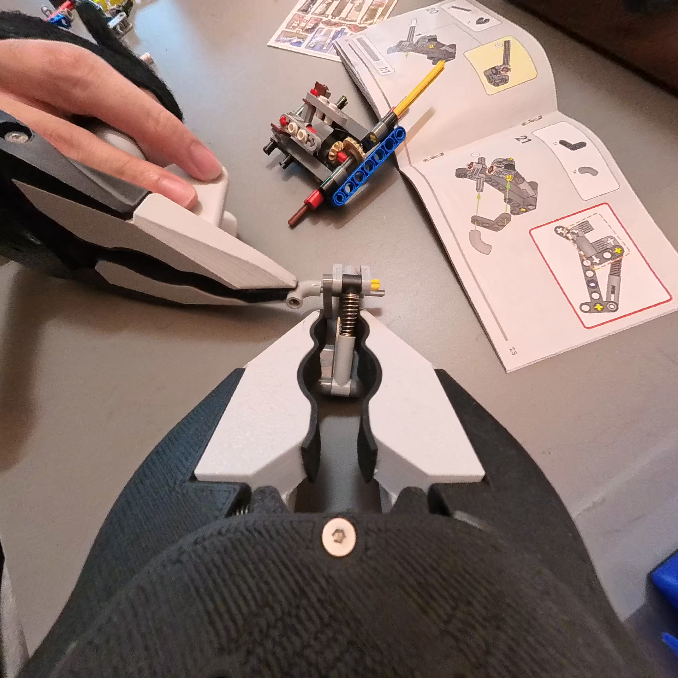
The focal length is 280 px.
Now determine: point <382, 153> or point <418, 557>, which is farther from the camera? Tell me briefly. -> It's point <382, 153>.
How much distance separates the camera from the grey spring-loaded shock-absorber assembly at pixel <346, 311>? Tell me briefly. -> Around 5 inches.
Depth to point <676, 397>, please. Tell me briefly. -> 5 inches, roughly.
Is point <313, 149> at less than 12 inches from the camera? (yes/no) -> yes
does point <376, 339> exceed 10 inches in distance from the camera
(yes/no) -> no
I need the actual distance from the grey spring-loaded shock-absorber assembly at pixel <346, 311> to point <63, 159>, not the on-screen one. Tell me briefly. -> Estimated: 4 inches.
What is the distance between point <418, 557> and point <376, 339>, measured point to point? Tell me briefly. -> Best guess: 3 inches.
